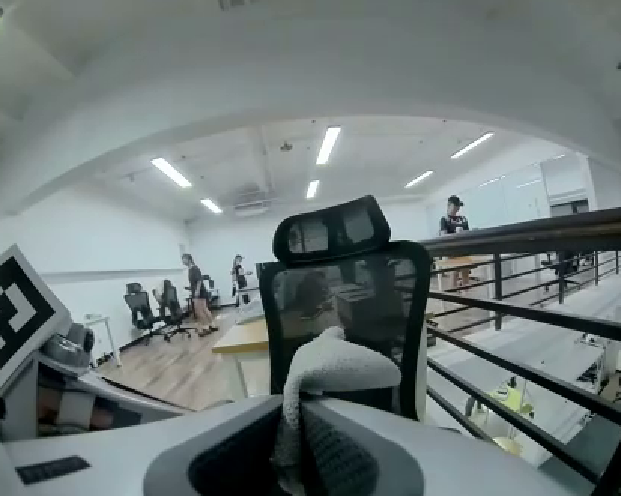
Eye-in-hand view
If you measured straight from the chair at (345, 295) to the spot at (287, 331) with a ruler, what would you get? I need it in millimetres. Return JSON. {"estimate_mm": 212}
Distance of the chair at (345, 295) from the lens? I need it in millimetres. Return JSON. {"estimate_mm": 620}
Looking at this photo, what's the depth of the spot at (301, 447)? I need it in millimetres. Return JSON. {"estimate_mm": 81}
